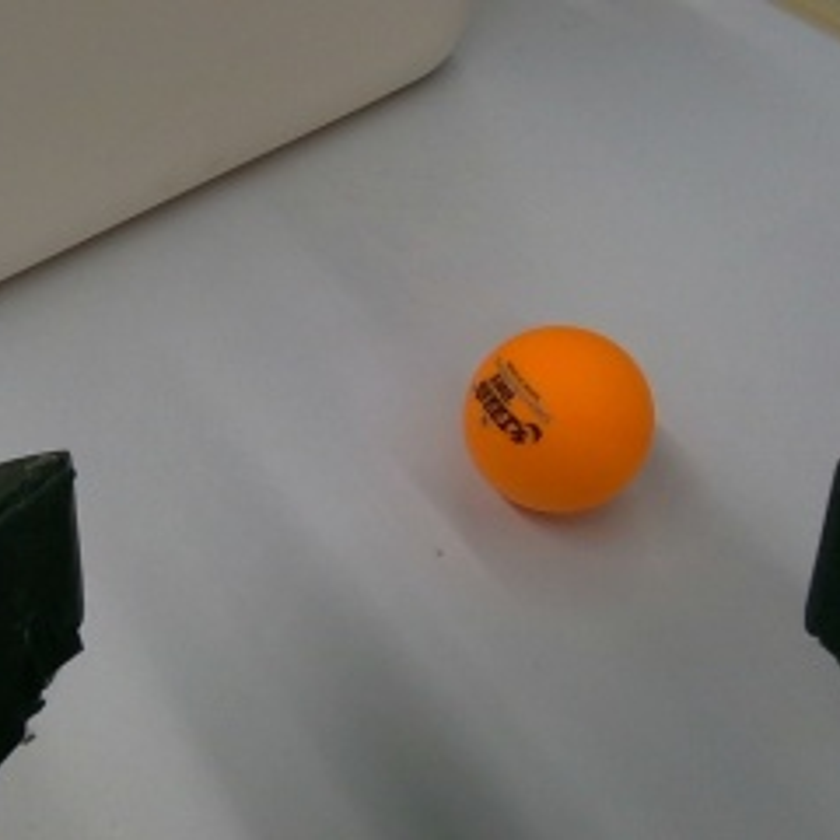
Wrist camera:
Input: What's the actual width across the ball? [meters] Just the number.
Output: 0.037
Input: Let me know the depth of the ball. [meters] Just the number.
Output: 0.148
